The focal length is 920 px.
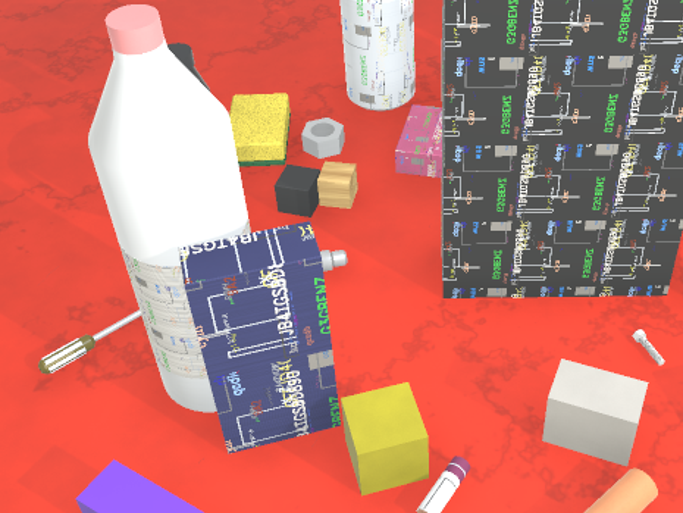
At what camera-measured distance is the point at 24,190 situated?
0.935m

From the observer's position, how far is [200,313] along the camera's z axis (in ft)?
1.928

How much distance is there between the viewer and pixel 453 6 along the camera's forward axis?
59.7 centimetres

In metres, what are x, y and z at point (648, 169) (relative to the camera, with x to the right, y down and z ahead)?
(0.231, -0.065, 0.679)

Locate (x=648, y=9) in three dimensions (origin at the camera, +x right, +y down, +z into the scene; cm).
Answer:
(20.1, -16.2, 58.9)

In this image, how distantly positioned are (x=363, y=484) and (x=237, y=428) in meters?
0.100

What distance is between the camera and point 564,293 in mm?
774

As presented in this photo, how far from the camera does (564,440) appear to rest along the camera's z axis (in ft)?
2.178

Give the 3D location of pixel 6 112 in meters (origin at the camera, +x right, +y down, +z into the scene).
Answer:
(-0.363, -0.157, 1.037)

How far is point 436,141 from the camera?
0.902m

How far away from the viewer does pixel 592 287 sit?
2.517 ft

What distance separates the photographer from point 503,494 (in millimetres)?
646

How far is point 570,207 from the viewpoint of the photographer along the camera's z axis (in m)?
0.709
